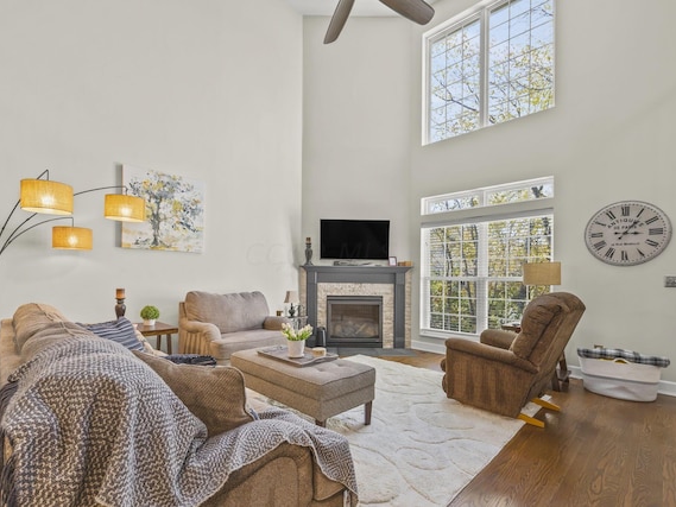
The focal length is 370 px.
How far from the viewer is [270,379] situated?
108 inches

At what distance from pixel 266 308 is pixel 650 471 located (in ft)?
12.6

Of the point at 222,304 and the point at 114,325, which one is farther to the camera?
the point at 222,304

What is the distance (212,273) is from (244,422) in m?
3.77

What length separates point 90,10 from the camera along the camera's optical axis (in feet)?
12.4

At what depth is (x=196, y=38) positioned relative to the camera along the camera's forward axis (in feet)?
15.4

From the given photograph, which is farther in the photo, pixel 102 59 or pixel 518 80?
pixel 518 80

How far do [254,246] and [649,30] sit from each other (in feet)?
17.0

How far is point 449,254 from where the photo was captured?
5618 mm

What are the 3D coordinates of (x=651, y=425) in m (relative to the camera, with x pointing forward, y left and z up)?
(2.98, -2.41, -1.33)

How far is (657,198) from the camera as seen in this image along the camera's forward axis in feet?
12.9

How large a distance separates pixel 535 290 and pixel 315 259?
10.2 ft

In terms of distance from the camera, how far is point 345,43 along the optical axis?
6.20 metres

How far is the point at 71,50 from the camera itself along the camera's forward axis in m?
3.63

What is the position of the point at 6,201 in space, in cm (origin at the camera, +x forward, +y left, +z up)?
(323, 302, 48)

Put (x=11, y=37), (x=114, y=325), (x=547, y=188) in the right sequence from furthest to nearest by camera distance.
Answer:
(x=547, y=188) → (x=11, y=37) → (x=114, y=325)

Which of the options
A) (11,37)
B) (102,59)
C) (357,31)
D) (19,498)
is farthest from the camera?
(357,31)

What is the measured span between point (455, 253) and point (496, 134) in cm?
171

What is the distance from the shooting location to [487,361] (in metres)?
3.09

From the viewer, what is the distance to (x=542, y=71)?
4.91 meters

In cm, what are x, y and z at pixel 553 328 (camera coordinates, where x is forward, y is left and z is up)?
(285, -160, -56)

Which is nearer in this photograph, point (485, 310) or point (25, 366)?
point (25, 366)

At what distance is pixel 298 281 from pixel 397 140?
2791mm
